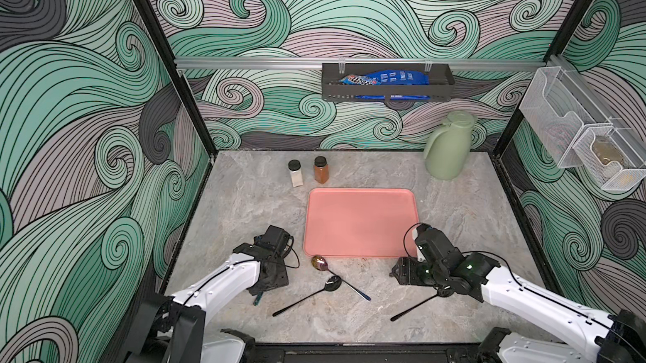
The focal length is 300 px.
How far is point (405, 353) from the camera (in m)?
0.779
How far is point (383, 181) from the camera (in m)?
1.144
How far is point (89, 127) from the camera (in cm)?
66.9
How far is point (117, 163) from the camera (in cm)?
75.4
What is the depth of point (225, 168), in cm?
117.7
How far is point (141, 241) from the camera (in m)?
0.840
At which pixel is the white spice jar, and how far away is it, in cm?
(294, 165), 105.9 cm
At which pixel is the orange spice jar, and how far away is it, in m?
(321, 168), 1.077 m
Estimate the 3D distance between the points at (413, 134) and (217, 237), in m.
0.823
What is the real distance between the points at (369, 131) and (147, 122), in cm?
75.3
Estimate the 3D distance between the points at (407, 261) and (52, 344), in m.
0.743
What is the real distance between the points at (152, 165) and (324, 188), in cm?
54.5
